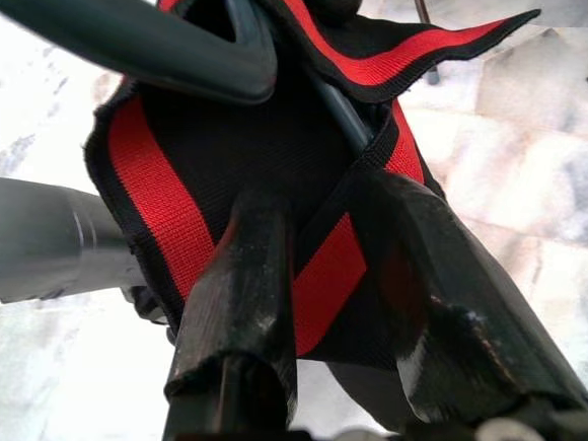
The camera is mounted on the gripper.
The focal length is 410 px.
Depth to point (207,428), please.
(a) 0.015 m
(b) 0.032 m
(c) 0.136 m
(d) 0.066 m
(d)

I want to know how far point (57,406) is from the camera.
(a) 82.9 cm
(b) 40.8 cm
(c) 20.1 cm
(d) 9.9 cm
(a)

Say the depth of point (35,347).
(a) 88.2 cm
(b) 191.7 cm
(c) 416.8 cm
(a)

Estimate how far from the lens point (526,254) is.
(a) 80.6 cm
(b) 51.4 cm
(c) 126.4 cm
(a)

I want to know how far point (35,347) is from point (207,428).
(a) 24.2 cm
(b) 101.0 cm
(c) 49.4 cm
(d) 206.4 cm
(b)

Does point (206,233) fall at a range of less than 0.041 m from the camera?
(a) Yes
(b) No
(b)

